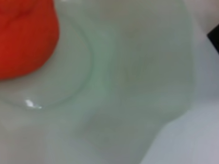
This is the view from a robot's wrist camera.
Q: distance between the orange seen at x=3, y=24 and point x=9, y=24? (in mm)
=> 3 mm
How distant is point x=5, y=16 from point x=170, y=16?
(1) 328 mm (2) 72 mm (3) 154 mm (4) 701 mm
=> 3
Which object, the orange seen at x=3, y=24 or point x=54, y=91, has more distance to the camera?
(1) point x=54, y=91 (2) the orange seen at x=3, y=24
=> 1
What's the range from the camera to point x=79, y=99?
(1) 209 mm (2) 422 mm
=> 1
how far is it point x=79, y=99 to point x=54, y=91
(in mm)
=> 19 mm
